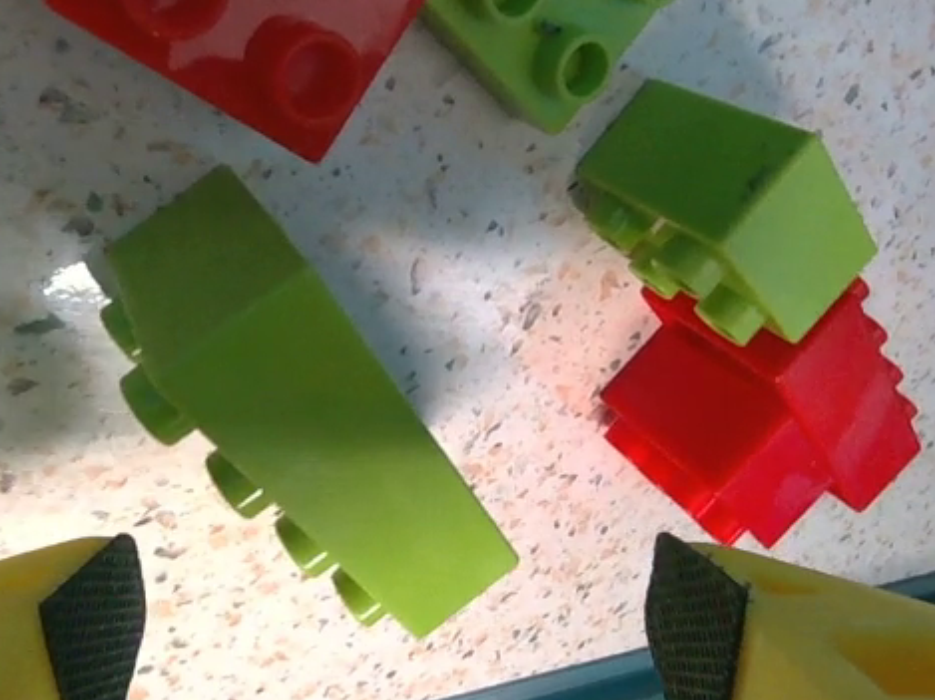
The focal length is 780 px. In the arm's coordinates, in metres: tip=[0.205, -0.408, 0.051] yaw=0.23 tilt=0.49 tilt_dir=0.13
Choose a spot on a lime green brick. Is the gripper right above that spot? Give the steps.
Lime green brick: pixel (250, 355)
Going straight down, the gripper lands at: (375, 548)
Gap right in the picture ≈ -0.012 m
Gap up in the picture ≈ 0.032 m
Picture right, in the arm's axes = (cos(yaw), sin(yaw)) = (cos(0.23), sin(0.23)) = (0.974, 0.228)
Picture up, in the arm's axes = (-sin(yaw), cos(yaw)) = (-0.228, 0.974)
Move = gap right × picture right + gap up × picture up = -0.012 × (0.974, 0.228) + 0.032 × (-0.228, 0.974) = (-0.019, 0.028) m
Goal = tip + move = (0.205, -0.408) + (-0.019, 0.028) = (0.186, -0.380) m
Length of the move = √((-0.019)² + 0.028²) = 0.034 m
Lined up (within 0.02 m)? 0.034 ≥ 0.02, so no
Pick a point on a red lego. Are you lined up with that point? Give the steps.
Red lego: pixel (764, 425)
Going straight down, the gripper lands at: (375, 548)
Gap right in the picture ≈ 0.074 m
Gap up in the picture ≈ -0.009 m (measured parallel to the ground, though from here the point appears above the landing spot)
Picture right, in the arm's axes = (cos(yaw), sin(yaw)) = (cos(0.23), sin(0.23)) = (0.974, 0.228)
Picture up, in the arm's axes = (-sin(yaw), cos(yaw)) = (-0.228, 0.974)
Move = gap right × picture right + gap up × picture up = 0.074 × (0.974, 0.228) + (-0.009) × (-0.228, 0.974) = (0.074, 0.008) m
Goal = tip + move = (0.205, -0.408) + (0.074, 0.008) = (0.279, -0.400) m
Length of the move = √(0.074² + 0.008²) = 0.074 m
Lined up (within 0.02 m)? 0.074 ≥ 0.02, so no
